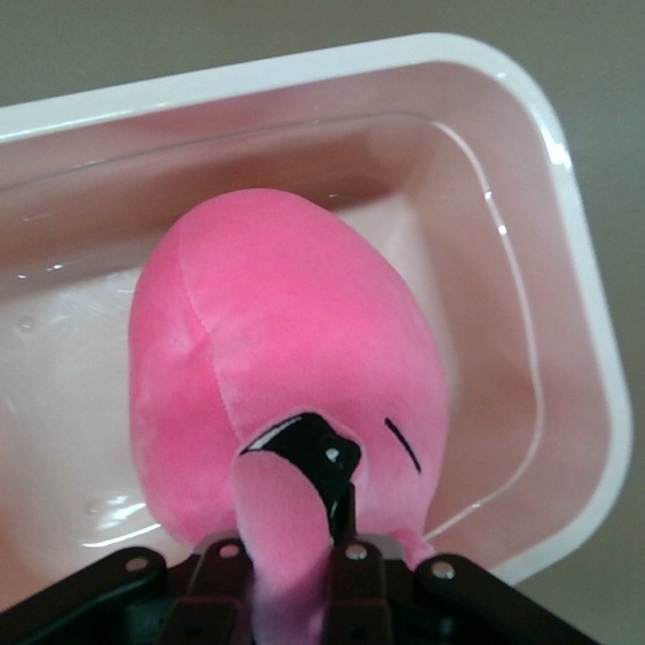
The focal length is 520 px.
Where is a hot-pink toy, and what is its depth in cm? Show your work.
Position in the image: (288, 376)
Endpoints: (149, 505), (415, 302)
Size in pixels = √((415 − 149)² + (505 − 302)²) = 335 px
Real size ≈ 12.6 cm
Distance from the camera = focal length × real size ÷ size in pixels = 520 × 12.6 ÷ 335 = 19.6 cm
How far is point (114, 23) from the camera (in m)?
0.312
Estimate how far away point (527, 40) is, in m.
0.391
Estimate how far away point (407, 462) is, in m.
0.175
